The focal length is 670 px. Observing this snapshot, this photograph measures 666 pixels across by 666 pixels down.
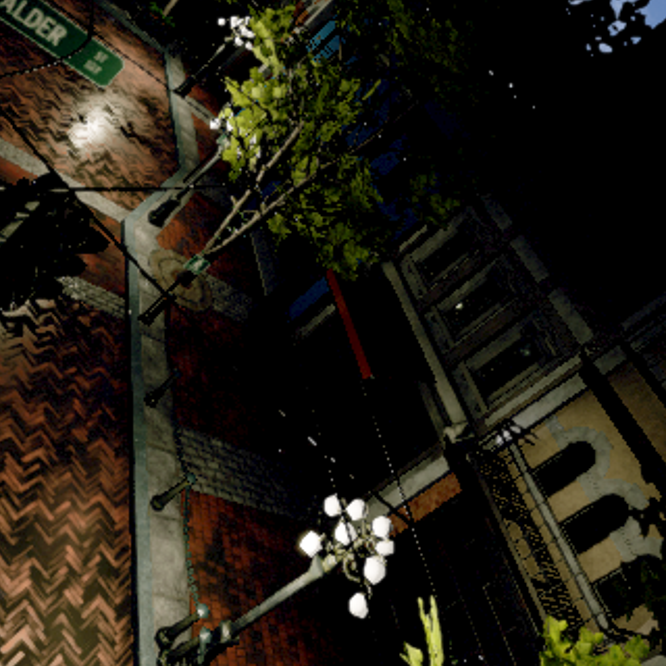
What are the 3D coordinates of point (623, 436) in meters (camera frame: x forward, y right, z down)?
(11.03, 4.72, 1.59)

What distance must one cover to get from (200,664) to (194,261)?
259 inches

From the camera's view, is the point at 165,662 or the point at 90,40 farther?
the point at 165,662

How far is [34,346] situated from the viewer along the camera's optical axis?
11160mm

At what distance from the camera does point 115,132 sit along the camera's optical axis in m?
17.7

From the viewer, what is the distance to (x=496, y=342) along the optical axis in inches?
521

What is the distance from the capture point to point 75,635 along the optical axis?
900 cm

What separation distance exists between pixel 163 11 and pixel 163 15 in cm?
15

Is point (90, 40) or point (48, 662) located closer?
point (90, 40)

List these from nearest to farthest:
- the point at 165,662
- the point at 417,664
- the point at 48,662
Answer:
the point at 417,664 → the point at 48,662 → the point at 165,662

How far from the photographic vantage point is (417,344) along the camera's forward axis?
13940mm

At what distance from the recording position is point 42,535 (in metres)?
9.40

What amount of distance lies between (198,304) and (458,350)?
237 inches

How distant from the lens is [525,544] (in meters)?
11.5

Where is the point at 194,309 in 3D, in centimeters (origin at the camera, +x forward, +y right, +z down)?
(1518, -311, -64)

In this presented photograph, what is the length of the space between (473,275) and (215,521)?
7.03 m

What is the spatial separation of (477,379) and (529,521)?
9.35 feet

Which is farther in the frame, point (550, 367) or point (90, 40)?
point (550, 367)

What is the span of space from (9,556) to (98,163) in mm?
10176

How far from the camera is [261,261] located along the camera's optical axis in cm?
1926

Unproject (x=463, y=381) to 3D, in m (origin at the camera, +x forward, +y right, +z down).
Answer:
(13.44, 2.60, 0.88)

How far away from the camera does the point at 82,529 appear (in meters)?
9.91

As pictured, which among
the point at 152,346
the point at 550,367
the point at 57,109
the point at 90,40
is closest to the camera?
the point at 90,40
